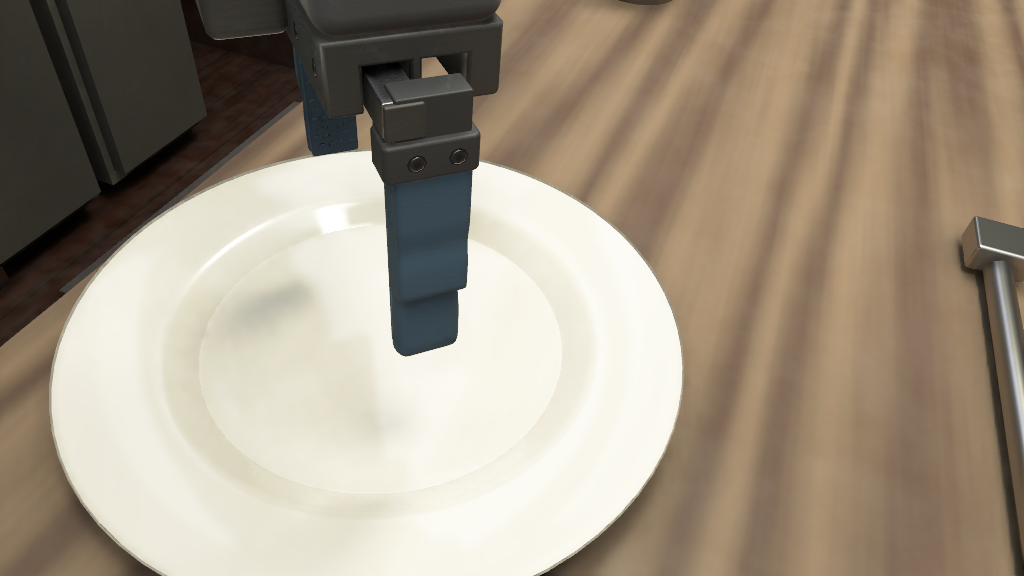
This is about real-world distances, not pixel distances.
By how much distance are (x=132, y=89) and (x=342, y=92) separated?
1.569 meters

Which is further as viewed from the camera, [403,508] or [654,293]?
[654,293]

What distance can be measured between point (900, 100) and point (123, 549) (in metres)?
0.558

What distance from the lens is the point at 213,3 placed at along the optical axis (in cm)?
19.1

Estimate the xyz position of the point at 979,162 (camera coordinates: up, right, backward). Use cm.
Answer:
(8.3, 30.9, -48.8)

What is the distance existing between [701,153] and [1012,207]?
0.191m

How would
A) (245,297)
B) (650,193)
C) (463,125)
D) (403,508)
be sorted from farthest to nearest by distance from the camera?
1. (650,193)
2. (245,297)
3. (403,508)
4. (463,125)

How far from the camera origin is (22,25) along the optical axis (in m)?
1.248

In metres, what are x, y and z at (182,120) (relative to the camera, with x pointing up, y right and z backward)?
(0.382, -0.751, -1.682)

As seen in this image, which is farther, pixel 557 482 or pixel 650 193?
pixel 650 193

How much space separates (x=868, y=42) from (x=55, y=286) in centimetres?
145.0

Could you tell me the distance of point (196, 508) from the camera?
25.2cm

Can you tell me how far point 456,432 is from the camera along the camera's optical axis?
29.6 cm

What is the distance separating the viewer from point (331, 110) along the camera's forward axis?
0.181 metres

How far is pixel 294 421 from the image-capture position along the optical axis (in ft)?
0.965

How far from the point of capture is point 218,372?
309 millimetres

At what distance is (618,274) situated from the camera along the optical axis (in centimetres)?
35.5

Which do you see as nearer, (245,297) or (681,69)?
(245,297)

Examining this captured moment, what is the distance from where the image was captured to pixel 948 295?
0.389 metres

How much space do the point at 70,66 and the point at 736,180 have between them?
1402 mm

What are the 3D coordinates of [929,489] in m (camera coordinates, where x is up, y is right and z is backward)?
(-0.082, 0.170, -0.300)

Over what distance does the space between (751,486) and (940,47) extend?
1.646ft

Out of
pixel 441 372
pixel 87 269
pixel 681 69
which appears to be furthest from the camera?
pixel 87 269
